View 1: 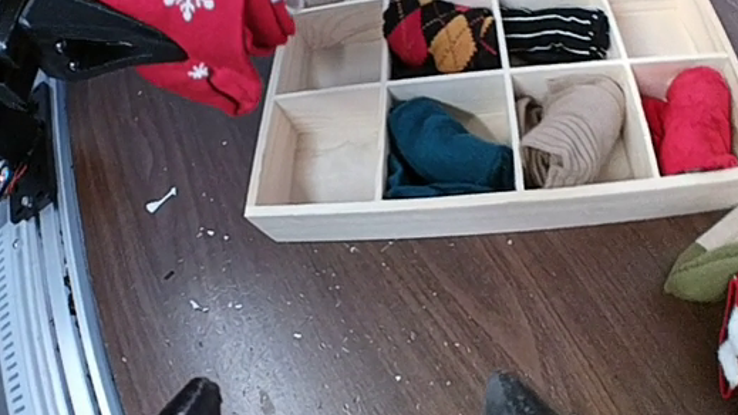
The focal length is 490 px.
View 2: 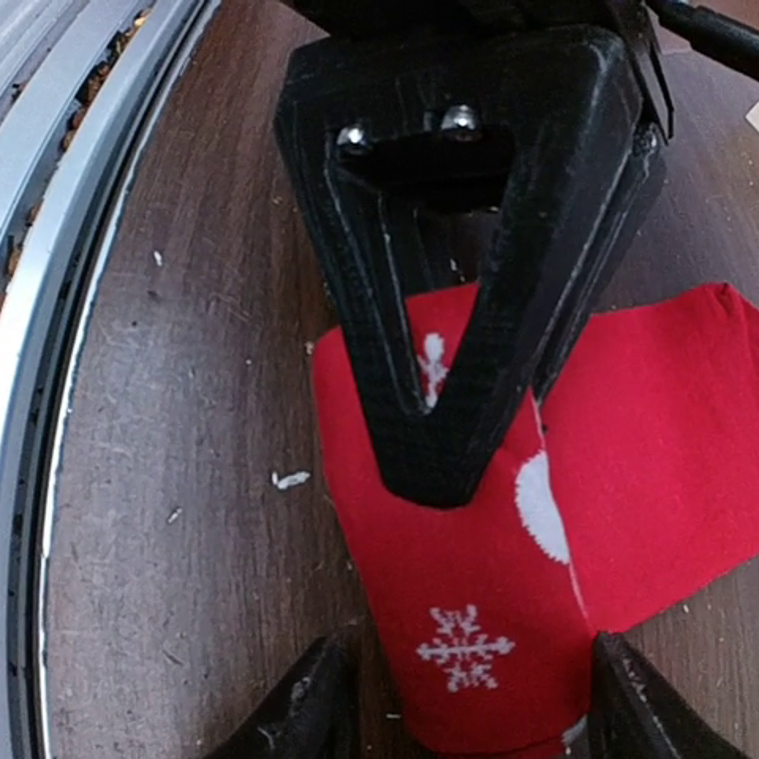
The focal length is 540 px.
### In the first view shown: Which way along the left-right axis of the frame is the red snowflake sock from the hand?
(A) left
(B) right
A

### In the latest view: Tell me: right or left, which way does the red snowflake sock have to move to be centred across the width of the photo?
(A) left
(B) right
A

